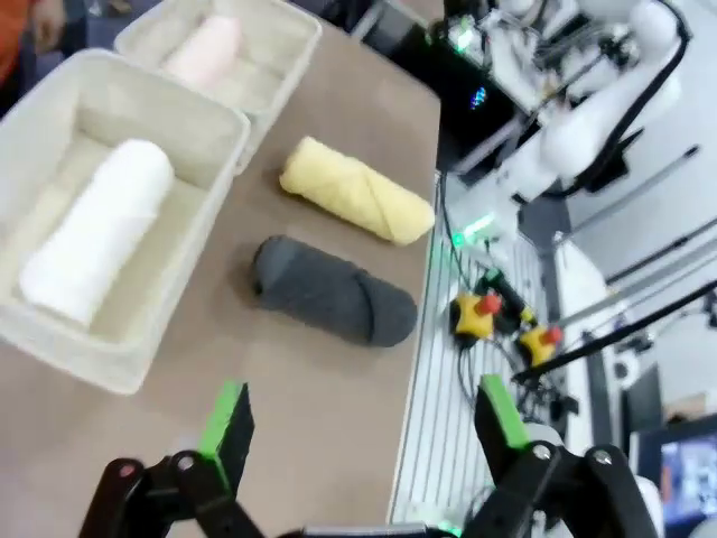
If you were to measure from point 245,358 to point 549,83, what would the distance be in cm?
238.7

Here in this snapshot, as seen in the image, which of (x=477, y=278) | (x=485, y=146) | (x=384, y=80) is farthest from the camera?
(x=485, y=146)

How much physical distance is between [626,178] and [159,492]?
10.350 feet

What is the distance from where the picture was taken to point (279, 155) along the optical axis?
57.5 centimetres

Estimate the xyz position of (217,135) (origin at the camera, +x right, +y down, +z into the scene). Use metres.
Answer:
(-0.151, -0.153, 0.407)

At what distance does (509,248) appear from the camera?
1020mm

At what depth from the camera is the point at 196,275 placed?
433 mm

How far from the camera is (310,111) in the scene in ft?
2.156

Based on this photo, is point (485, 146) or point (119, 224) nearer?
point (119, 224)

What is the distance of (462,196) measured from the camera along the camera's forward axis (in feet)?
3.240

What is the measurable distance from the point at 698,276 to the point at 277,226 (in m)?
2.288

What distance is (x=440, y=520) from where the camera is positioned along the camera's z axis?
61.7 centimetres

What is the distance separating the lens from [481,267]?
3.235 ft

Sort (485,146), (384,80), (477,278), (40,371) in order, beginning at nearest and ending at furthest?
(40,371)
(384,80)
(477,278)
(485,146)

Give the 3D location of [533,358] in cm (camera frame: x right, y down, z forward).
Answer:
(42.5, 19.7, 89.7)

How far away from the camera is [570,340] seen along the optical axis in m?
1.020

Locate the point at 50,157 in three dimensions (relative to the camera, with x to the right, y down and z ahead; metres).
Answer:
(-0.340, -0.132, 0.347)

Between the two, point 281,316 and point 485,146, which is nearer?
point 281,316

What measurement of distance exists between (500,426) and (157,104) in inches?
17.36

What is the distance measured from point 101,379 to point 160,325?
85 millimetres

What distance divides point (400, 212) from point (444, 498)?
505 mm

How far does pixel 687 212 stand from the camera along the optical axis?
6.391ft
